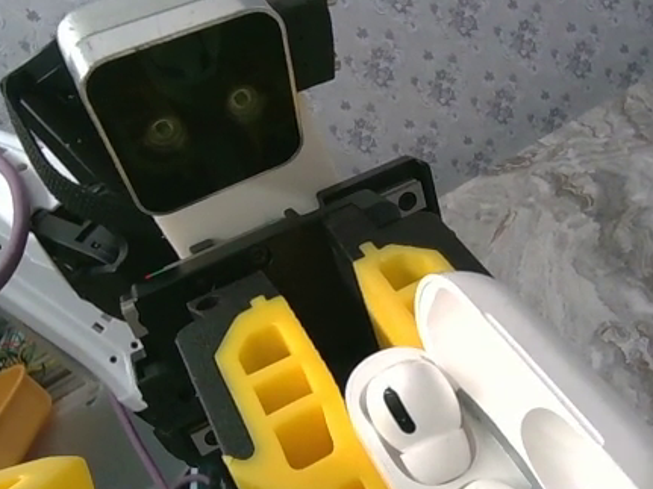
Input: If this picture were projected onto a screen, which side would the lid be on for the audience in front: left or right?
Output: right
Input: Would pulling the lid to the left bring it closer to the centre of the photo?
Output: yes
